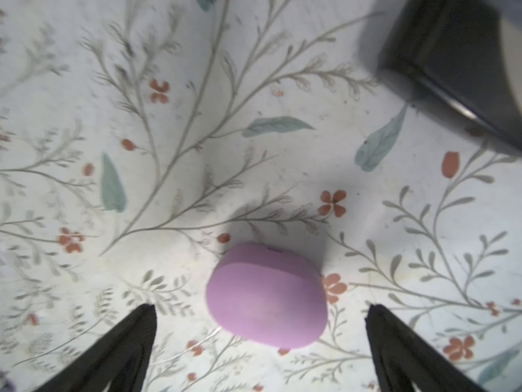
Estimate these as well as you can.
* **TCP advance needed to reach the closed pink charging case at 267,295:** 9 mm
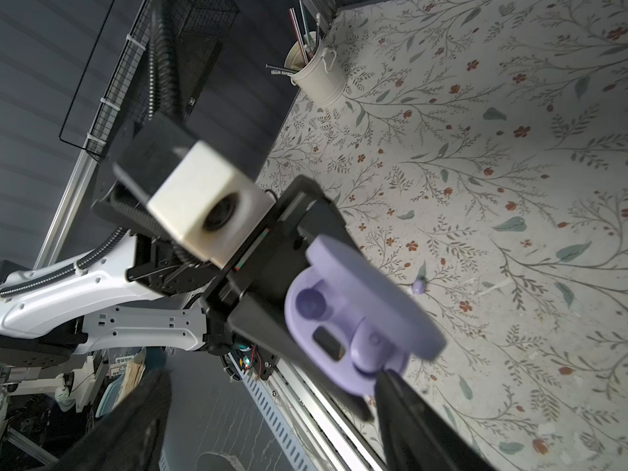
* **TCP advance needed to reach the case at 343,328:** 26 mm
